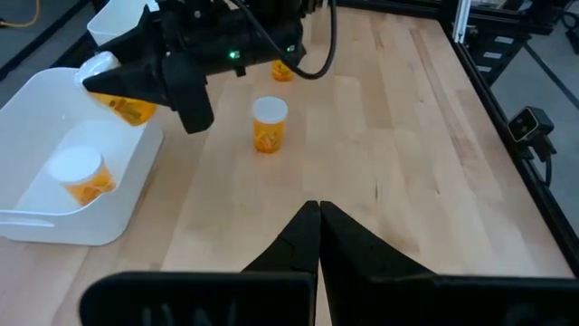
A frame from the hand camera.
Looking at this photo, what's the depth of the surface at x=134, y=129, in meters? That's 0.408 meters.
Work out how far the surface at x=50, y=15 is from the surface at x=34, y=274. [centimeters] Approximately 264.5 centimeters.
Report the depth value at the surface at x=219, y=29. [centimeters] 26.8 centimeters, roughly.
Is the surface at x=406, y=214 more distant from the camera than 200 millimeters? Yes.
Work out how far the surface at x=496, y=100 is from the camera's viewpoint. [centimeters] About 55.6 centimeters from the camera.
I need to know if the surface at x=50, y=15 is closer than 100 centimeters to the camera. No.
